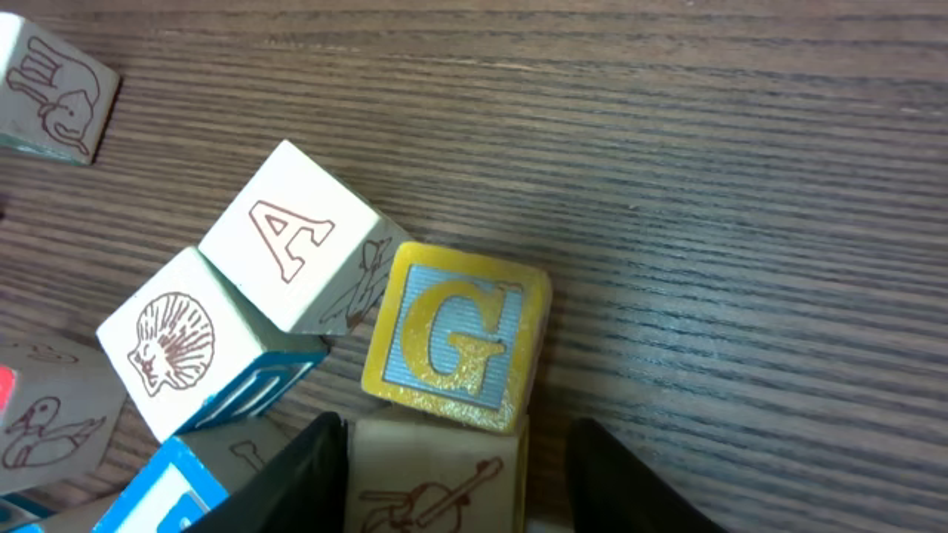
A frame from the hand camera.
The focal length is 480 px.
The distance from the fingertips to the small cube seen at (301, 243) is 2in.
